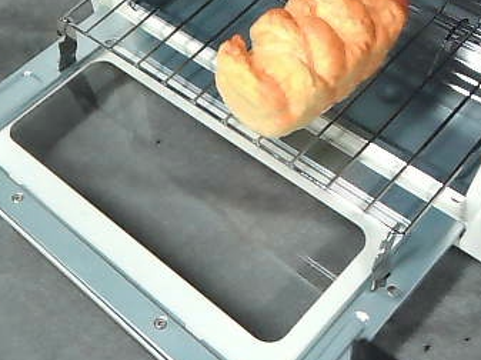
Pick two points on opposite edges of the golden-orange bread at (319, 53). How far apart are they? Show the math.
True size ≈ 5.5 cm
Endpoints: (286, 6), (347, 94)
Size in the image = √((347 − 286)² + (94 − 6)²) = 107 px
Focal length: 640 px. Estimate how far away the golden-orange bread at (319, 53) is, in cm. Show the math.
Depth = focal length × true size / size in the image = 640 × 5.5 / 107 = 32.9 cm
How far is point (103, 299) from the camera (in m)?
0.360
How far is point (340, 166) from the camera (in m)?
0.390
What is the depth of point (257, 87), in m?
0.319
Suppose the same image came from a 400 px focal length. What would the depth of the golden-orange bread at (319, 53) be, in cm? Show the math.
Depth = focal length × true size / size in the image = 400 × 5.5 / 107 = 20.6 cm
